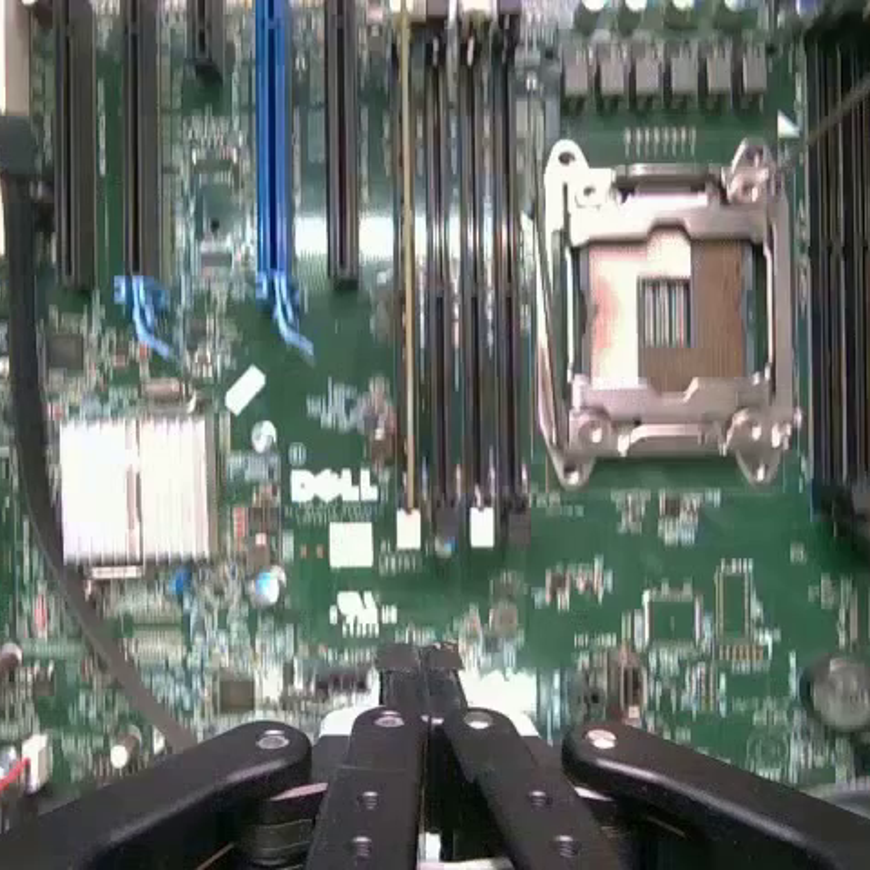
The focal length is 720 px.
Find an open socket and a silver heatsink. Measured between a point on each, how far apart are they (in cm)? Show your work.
Open socket: pixel (667, 318), depth ≈ 21.2 cm
Silver heatsink: pixel (133, 492), depth ≈ 21.6 cm
Gap across the image ≈ 16.9 cm
Depth gap = 21.6 − 21.2 = 0.4 cm
Distance = √(gap across the image² + depth gap²) = √(16.9² + 0.4²) = 16.9 cm
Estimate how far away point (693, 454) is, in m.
0.213
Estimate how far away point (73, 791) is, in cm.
22.0
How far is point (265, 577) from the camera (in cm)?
21.8
